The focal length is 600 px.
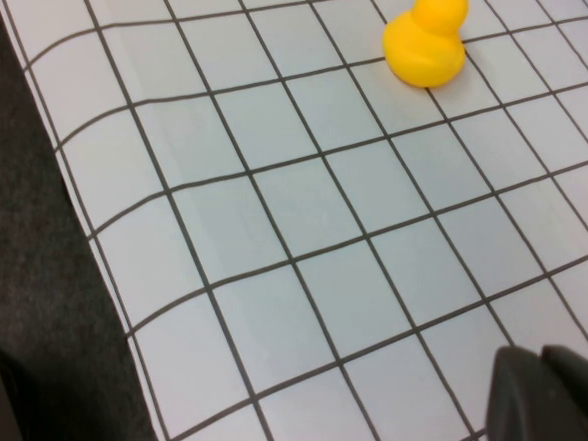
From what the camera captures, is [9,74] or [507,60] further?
[9,74]

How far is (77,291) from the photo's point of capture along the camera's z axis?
111.8 centimetres

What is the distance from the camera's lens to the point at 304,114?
0.979 feet

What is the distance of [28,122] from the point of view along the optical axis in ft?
4.08

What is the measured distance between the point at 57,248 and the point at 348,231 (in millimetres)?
993

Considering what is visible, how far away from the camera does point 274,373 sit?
232 millimetres

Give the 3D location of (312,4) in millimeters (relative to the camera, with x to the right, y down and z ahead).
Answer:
(10, -120, 338)

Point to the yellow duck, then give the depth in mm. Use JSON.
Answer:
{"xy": [426, 38], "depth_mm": 315}

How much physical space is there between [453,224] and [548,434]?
0.700 ft

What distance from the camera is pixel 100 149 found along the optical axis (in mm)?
263

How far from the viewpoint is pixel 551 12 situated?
1.288 feet

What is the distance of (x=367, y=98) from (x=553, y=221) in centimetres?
11.3

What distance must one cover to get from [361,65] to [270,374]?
17.6 centimetres

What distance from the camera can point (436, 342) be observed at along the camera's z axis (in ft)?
0.84

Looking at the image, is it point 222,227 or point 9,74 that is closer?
point 222,227

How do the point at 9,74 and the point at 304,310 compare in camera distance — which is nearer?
the point at 304,310

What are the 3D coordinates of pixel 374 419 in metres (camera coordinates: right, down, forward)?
(0.031, 0.077, 0.235)

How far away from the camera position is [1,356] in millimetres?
1044
